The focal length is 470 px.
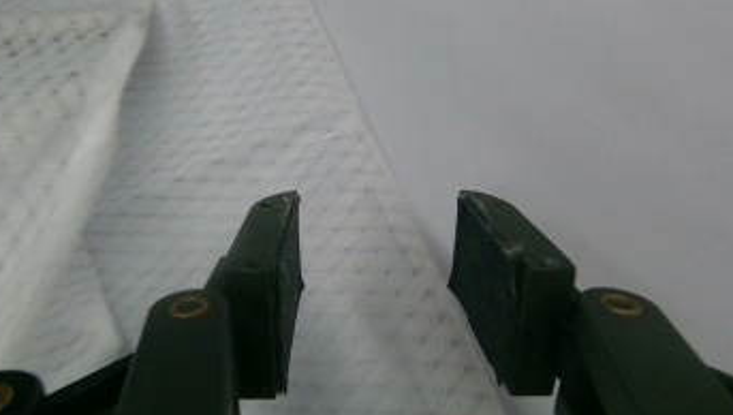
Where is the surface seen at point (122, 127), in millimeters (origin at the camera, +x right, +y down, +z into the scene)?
(-86, -28, 162)

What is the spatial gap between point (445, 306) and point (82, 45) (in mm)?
153

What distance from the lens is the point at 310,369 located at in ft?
0.399

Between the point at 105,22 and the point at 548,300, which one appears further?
the point at 105,22

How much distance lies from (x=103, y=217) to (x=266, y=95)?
67mm

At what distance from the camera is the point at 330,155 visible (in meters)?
0.147

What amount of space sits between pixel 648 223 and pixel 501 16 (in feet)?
0.276

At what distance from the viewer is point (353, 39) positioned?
0.166 meters

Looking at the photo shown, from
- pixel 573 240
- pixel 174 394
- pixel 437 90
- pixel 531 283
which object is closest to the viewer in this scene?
pixel 174 394

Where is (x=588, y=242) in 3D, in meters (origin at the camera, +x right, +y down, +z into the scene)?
(0.060, 0.010, 0.127)

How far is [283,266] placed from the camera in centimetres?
7.6

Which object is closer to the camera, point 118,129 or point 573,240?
point 573,240

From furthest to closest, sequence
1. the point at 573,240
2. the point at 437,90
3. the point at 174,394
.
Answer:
the point at 437,90
the point at 573,240
the point at 174,394

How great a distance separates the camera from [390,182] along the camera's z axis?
141 millimetres

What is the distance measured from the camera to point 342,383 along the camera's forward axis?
119 millimetres

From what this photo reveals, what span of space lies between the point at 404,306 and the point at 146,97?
119 mm

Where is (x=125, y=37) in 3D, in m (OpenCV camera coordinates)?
(-0.087, -0.062, 0.166)

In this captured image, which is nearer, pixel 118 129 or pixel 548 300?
pixel 548 300

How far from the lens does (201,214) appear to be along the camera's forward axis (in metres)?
0.144

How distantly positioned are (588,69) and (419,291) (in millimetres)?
90

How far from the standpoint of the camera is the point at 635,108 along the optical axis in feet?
0.466

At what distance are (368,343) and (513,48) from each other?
0.349 ft

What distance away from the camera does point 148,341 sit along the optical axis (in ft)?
0.194
